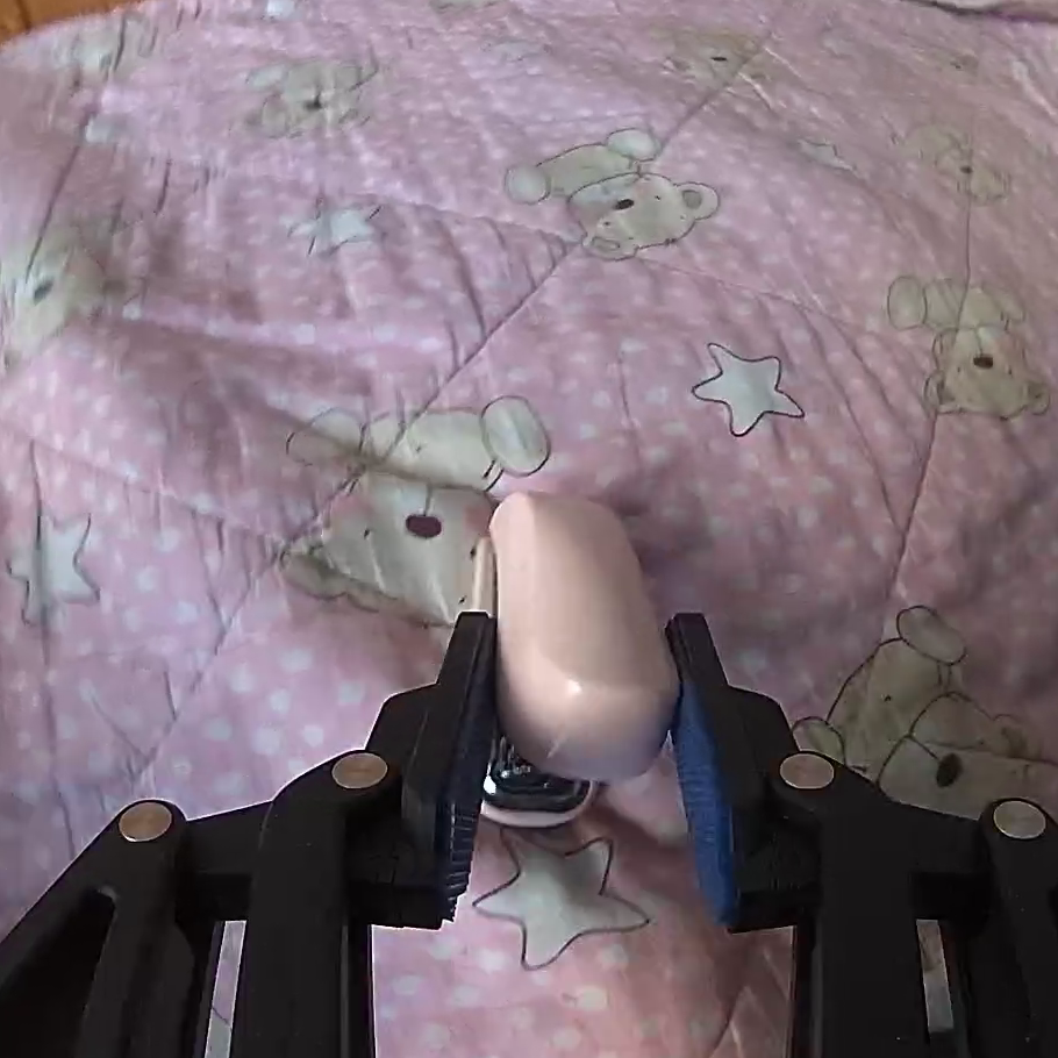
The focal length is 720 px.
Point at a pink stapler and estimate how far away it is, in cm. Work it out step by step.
Position in the image: (573, 651)
Opposite edges: (499, 661), (668, 653)
Apparent size = sqrt((668 - 499)**2 + (661 - 653)**2) = 169 px
Physical size ~ 2.5 cm
Depth = focal length * physical size / apparent size = 720 * 2.5 / 169 = 10.7 cm
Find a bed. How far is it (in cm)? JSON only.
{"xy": [817, 204], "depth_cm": 23.2}
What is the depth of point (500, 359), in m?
0.18
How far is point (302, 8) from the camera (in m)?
0.28
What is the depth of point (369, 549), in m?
0.14
